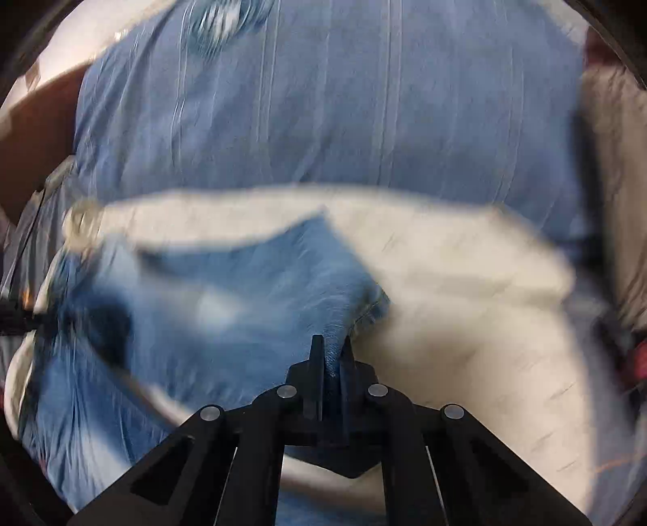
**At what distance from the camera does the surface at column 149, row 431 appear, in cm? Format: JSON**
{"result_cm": 11.9}

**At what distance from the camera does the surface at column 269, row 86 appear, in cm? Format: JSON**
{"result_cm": 25.0}

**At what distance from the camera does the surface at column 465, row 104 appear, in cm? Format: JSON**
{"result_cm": 21.1}

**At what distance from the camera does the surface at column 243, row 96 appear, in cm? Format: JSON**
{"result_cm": 26.1}

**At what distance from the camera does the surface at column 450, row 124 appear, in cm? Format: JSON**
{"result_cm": 23.0}

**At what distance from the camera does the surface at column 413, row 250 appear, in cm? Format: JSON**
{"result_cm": 21.8}

